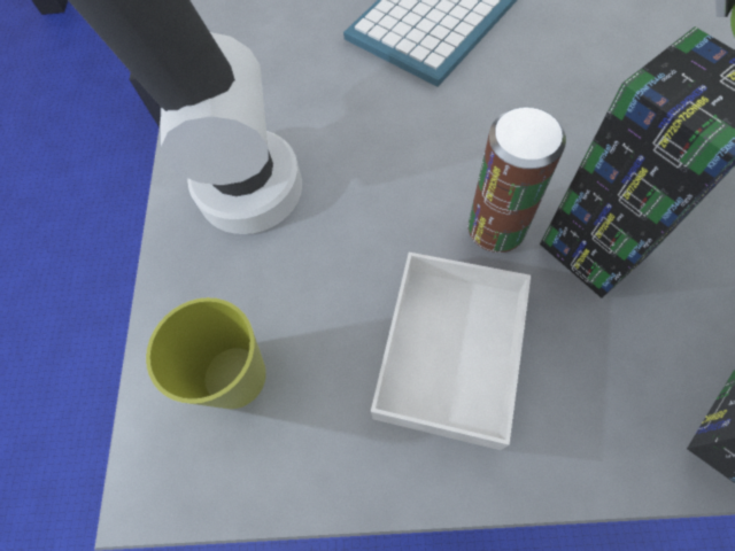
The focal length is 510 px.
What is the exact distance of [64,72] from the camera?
1.630 metres

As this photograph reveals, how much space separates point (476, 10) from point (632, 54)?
0.177 m

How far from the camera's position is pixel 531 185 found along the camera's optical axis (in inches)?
14.52

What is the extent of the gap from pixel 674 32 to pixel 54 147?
1.566 metres

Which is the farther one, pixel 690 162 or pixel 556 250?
pixel 556 250

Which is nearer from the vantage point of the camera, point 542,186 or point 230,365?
point 542,186

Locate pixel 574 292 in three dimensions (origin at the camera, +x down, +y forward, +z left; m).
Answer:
(0.014, 0.448, -0.181)

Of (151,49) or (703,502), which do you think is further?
(703,502)

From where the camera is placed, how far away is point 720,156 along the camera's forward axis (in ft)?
0.897

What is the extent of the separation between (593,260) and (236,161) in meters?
0.298

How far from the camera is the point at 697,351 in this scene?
42.0 centimetres

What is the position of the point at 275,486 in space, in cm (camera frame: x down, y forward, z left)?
(16.2, 39.5, 7.1)

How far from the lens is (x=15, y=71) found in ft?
5.398

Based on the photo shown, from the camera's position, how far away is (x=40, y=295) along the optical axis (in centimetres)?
129.9

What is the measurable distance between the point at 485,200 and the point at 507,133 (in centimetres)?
6.3

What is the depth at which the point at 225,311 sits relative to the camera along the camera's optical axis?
0.383 m

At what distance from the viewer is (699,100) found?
0.284 metres

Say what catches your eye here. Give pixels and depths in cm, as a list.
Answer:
- cup (206, 355): 42.6 cm
- tray (454, 351): 42.9 cm
- can (513, 177): 36.3 cm
- box (648, 162): 31.4 cm
